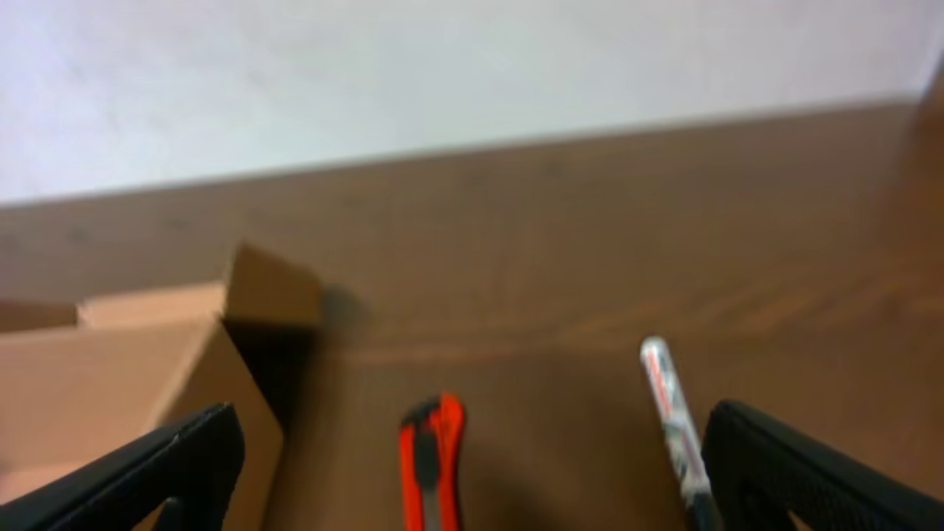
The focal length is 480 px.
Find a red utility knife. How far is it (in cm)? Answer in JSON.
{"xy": [431, 427], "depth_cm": 27.4}
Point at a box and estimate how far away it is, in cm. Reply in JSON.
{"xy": [123, 360], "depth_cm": 24.4}
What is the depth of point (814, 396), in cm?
27.1
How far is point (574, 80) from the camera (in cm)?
55.9
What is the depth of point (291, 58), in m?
0.527
